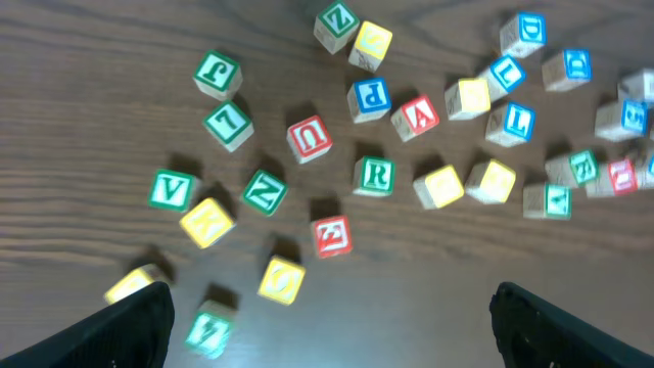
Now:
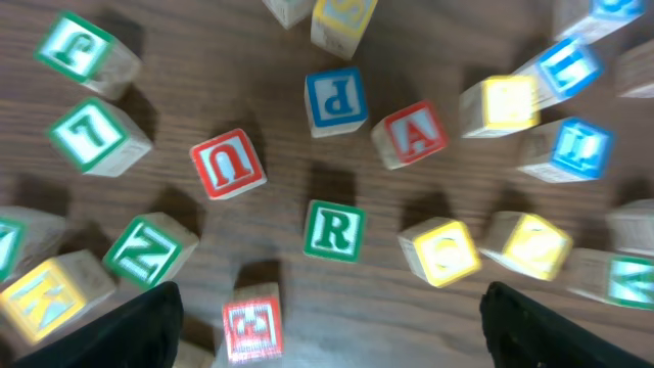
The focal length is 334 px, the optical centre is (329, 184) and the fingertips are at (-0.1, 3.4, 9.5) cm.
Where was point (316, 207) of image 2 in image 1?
[366, 159]
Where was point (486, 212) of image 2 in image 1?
[466, 167]
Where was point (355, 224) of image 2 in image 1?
[389, 170]
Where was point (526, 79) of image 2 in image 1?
[484, 80]
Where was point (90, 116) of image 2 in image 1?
[227, 110]
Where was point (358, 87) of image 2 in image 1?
[384, 88]
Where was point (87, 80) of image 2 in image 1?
[225, 89]
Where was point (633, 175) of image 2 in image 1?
[556, 139]
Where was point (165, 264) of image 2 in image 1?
[277, 198]
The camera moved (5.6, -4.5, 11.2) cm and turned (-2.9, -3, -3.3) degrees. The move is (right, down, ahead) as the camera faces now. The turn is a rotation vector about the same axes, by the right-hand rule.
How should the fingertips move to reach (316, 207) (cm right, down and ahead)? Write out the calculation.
Match in image 1: (366, 159)
Lens distortion: small
With the camera's turn undone = (366, 159) rotated by (2.9, 3, 3.3) degrees = (386, 144)
Shift in x = 386 − 316 = 70 px
Pixels from centre = 386 − 329 = 57 px
Depth = (focal length × move right − pixels from centre × move ahead) / shift = (334 × 5.6 − 57 × 11.2) / 70 = (1870.4 − 638.4) / 70 = 1232 / 70 = 17.6 cm
Right of the camera = (x − centre x) × depth / focal length = (316 − 329) × 17.6 / 334 = -0.7 cm
Down from the camera = (y − centre y) × depth / focal length = (207 − 184) × 17.6 / 334 = 1.2 cm
From the fingertips = (right, down, depth) − fingertips = (-0.7, 1.2, 17.6) − (-0.1, 3.4, 9.5) = (-0.6, -2.2, 8.1) cm
Would the fingertips close on that exact spot? no
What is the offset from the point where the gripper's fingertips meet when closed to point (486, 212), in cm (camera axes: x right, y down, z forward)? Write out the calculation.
Match in image 1: (466, 167)
Lens distortion: small
With the camera's turn undone = (466, 167) rotated by (2.9, 3, 3.3) degrees = (489, 158)
Shift in y = 158 − 212 = -54 px
Pixels from centre = 158 − 184 = -26 px
Depth = (focal length × move down − pixels from centre × move ahead) / shift = (334 × (-4.5) − (-26) × 11.2) / (-54) = (-1503 − (-291.2)) / (-54) = -1211.8 / (-54) = 22.4 cm
Right of the camera ≈ 10.7 cm
Down from the camera ≈ 1.9 cm
From the fingertips = (right, down, depth) − fingertips = (10.7, 1.9, 22.4) − (-0.1, 3.4, 9.5) = (10.8, -1.5, 12.9) cm
Would the fingertips close on that exact spot? no
